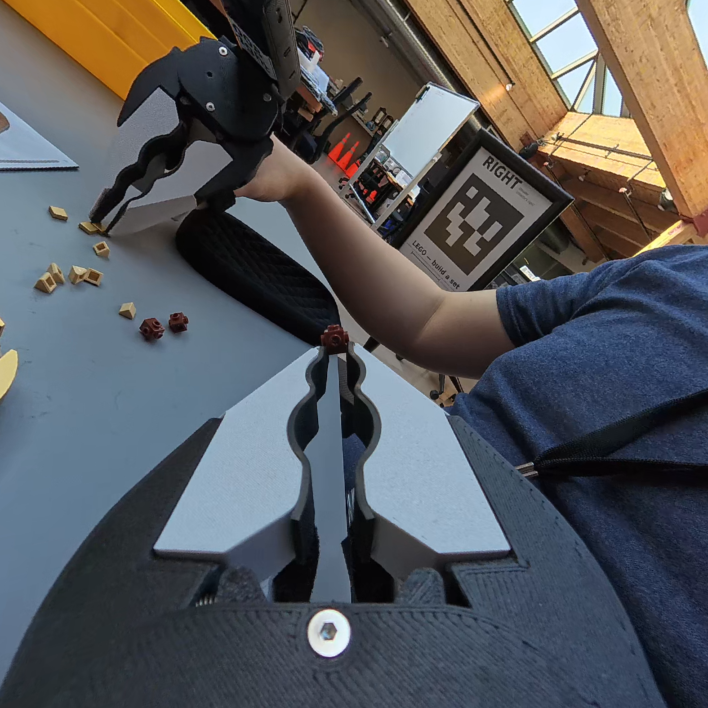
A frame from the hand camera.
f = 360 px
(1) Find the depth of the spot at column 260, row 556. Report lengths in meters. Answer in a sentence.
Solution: The camera sees the spot at column 260, row 556 at a depth of 0.064 m.
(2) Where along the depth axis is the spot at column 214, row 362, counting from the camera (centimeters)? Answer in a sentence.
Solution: The range from the camera to the spot at column 214, row 362 is 24.5 cm.
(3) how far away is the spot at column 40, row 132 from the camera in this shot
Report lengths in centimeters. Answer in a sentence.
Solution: The estimated depth of the spot at column 40, row 132 from the camera is 28.0 cm.
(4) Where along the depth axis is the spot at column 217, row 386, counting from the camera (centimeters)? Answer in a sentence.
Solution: Along the camera's viewing axis, the spot at column 217, row 386 is 23.1 cm out.
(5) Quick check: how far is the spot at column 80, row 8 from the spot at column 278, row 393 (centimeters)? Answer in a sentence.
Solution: The real-world distance between the spot at column 80, row 8 and the spot at column 278, row 393 is approximately 53.0 cm.
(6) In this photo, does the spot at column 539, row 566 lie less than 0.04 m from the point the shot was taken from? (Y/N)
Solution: N
